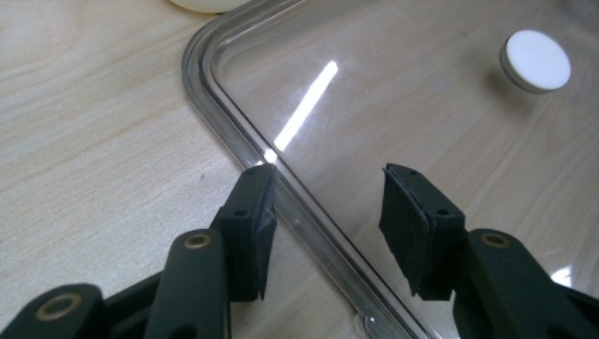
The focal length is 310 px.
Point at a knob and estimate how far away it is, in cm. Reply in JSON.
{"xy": [534, 60], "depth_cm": 16.4}
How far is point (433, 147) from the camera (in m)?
0.146
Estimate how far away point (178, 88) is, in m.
0.124
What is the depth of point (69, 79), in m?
0.114
